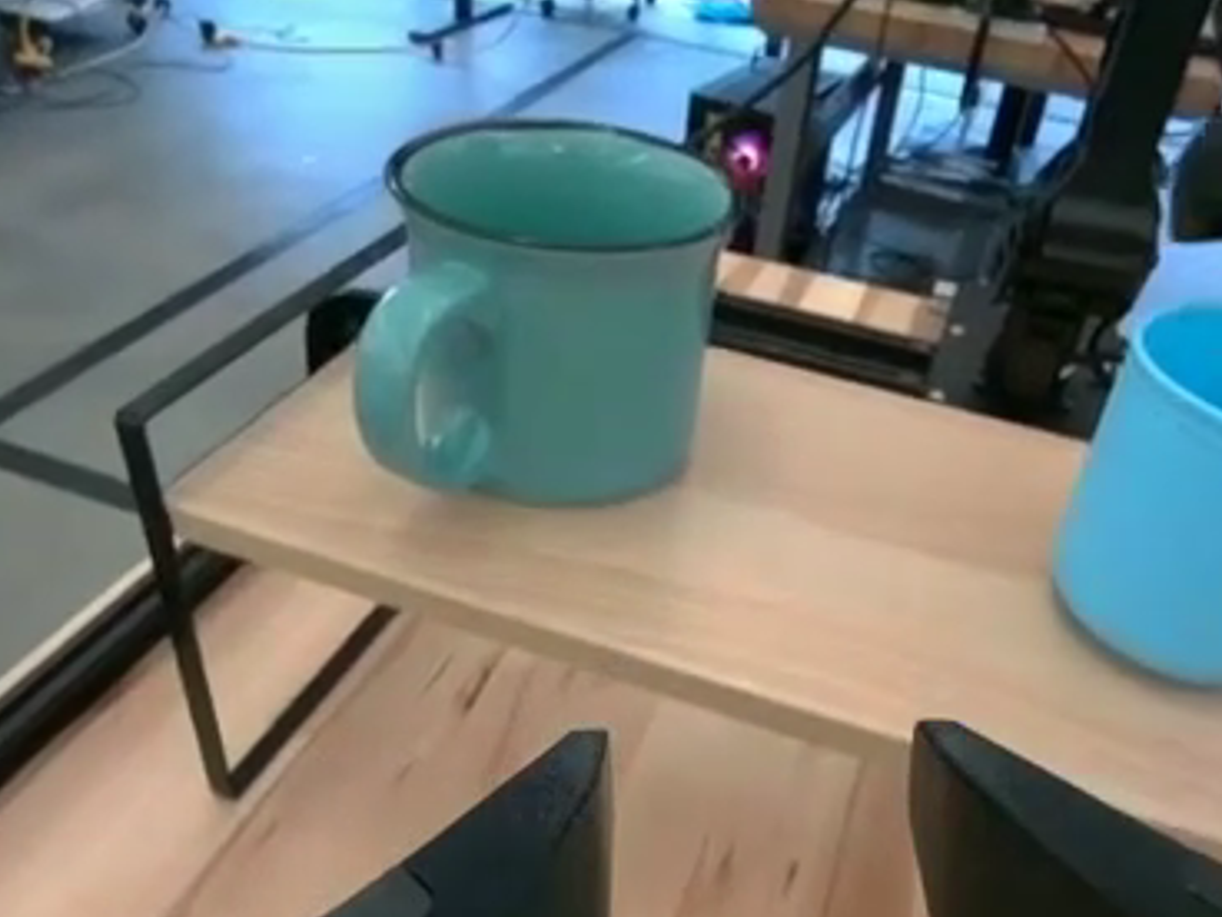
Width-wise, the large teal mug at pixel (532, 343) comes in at 9.9 cm.
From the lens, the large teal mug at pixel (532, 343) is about 32.4 cm away.
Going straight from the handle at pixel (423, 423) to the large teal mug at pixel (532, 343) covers 4.1 cm.
